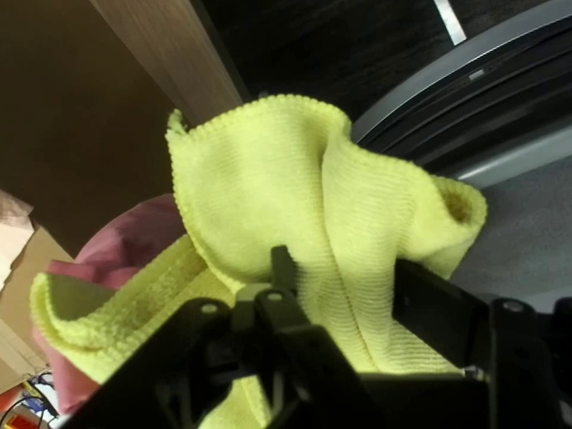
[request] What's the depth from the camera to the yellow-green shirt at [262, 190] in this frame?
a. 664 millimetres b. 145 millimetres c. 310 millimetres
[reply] b.
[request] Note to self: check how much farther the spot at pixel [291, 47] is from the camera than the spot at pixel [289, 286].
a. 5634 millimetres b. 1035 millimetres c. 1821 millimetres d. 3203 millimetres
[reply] b.
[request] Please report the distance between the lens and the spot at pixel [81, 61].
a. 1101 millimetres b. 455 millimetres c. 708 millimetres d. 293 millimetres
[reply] b.
